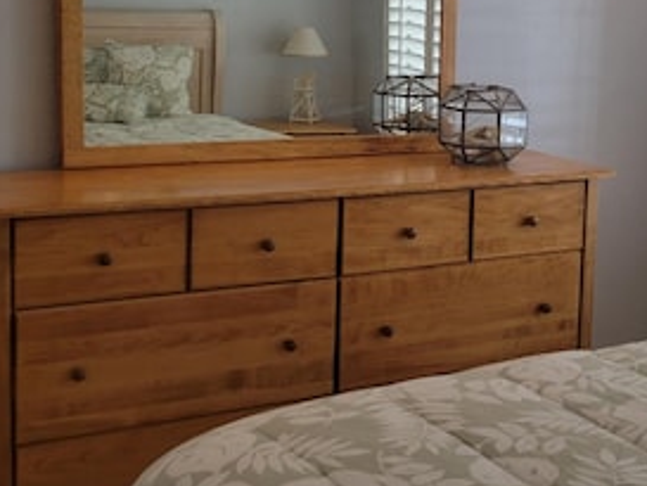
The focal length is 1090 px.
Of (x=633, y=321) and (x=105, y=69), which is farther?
(x=633, y=321)

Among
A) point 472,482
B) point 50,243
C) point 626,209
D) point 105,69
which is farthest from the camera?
point 626,209

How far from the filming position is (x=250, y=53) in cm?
297

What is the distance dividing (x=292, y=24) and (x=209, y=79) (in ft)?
0.90

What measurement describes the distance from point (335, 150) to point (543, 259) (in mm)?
664

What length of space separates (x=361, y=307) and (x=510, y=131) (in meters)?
0.70

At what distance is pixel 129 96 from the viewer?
9.44ft

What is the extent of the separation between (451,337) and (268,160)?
691 millimetres

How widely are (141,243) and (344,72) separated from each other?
35.2 inches

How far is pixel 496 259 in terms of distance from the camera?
2.88 m

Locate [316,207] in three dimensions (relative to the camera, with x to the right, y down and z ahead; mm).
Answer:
(-14, -87, 2638)

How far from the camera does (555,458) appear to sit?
60.0 inches

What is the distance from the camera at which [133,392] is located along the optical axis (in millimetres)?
2552

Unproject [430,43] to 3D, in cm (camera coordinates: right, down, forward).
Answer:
(31, -59, 321)

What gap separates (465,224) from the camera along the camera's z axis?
2.82m

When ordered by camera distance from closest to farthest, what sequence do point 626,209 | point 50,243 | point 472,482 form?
1. point 472,482
2. point 50,243
3. point 626,209

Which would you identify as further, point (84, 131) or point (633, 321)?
point (633, 321)

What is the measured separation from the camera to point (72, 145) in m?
2.82

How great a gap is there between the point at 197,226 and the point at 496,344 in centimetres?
90

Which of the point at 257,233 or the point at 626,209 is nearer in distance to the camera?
the point at 257,233

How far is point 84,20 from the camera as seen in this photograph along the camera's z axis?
278 centimetres

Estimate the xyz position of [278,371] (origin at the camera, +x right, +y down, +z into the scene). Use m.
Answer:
(-0.10, 0.30, 2.68)

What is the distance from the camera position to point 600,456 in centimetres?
153
